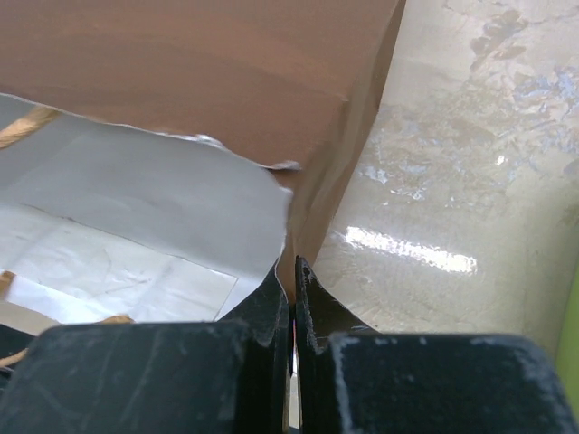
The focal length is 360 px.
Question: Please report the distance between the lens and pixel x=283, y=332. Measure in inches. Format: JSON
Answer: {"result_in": 2.9}

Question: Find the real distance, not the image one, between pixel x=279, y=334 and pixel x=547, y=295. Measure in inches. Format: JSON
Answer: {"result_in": 11.9}

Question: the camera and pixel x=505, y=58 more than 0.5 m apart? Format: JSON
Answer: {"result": false}

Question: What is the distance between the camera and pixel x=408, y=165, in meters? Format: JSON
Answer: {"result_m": 0.319}

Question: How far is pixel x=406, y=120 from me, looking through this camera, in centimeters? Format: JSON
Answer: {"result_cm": 32.7}

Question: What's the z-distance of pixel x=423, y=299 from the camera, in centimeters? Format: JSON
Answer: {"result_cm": 29.7}

